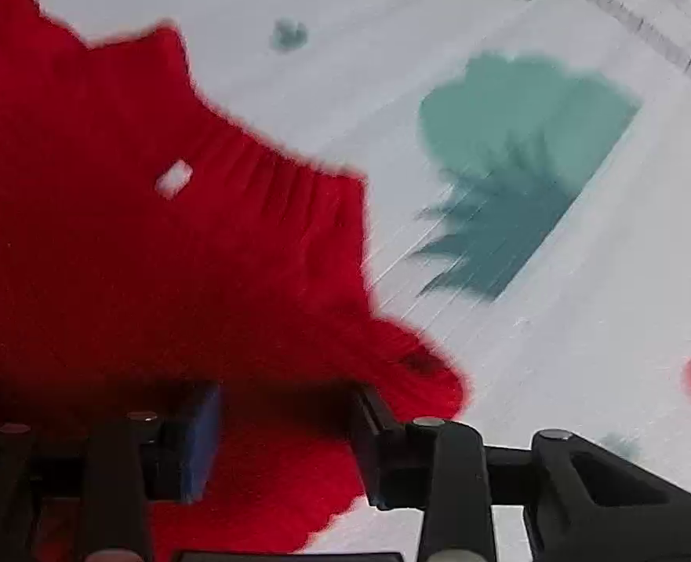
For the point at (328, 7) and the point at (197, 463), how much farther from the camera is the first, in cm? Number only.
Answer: 21.0
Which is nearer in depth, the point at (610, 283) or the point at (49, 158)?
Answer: point at (49, 158)
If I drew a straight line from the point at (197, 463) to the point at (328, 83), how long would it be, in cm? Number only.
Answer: 22.1
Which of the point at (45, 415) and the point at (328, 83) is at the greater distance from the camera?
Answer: point at (328, 83)
